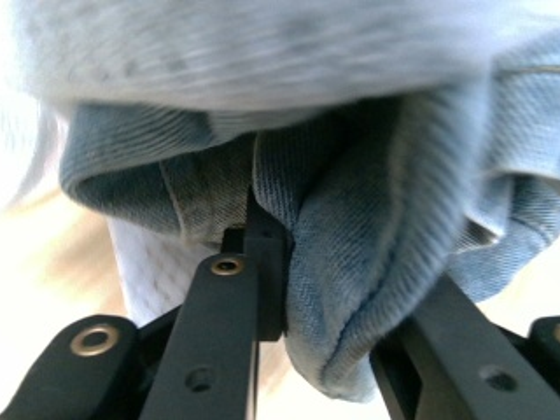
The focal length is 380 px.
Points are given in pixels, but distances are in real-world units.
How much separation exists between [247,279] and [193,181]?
0.032 metres

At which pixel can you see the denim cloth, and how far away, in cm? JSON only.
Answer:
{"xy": [357, 237], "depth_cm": 7.3}

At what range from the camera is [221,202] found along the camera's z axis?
3.63 inches

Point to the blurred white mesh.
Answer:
(149, 273)

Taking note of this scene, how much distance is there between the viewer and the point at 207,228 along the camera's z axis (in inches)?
3.69

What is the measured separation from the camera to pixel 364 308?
0.232ft

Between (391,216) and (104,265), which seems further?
(104,265)

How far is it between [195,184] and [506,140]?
6.5cm

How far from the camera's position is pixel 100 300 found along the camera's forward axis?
13.1 centimetres

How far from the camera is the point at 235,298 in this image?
6.4 cm

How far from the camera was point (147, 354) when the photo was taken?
62 millimetres

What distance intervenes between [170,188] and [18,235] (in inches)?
3.34

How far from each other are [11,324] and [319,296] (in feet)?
0.352

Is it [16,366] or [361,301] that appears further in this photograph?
[16,366]

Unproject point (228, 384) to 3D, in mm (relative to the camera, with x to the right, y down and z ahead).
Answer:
(-6, 22, 47)

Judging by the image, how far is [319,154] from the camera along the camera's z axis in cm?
8.2

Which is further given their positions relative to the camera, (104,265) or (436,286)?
(104,265)

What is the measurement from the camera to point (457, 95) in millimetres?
59

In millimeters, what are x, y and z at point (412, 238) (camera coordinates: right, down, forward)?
(23, 5, 66)
